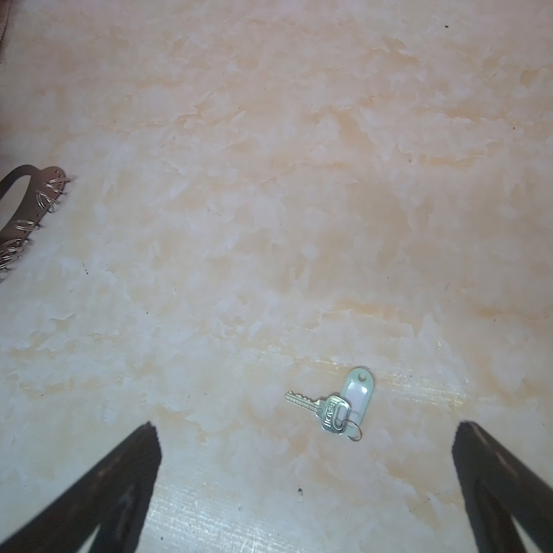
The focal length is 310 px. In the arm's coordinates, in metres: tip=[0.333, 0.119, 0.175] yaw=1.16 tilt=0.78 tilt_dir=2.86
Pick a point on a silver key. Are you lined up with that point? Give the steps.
Silver key: pixel (327, 408)
Spot straight below the gripper: (330, 400)
Offset right in the picture ≈ -0.003 m
Offset up in the picture ≈ -0.006 m
Picture right, in the arm's axes = (cos(yaw), sin(yaw)) = (cos(1.16), sin(1.16)) = (0.399, 0.917)
Picture up, in the arm's axes = (-sin(yaw), cos(yaw)) = (-0.917, 0.399)
Move = offset right × picture right + offset up × picture up = -0.003 × (0.399, 0.917) + (-0.006) × (-0.917, 0.399) = (0.004, -0.005) m
New position = tip + move = (0.333, 0.119) + (0.004, -0.005) = (0.337, 0.114) m
Distance to move = √(0.004² + (-0.005)²) = 0.006 m
Lined up (within 0.02 m)? 0.006 < 0.02, so yes
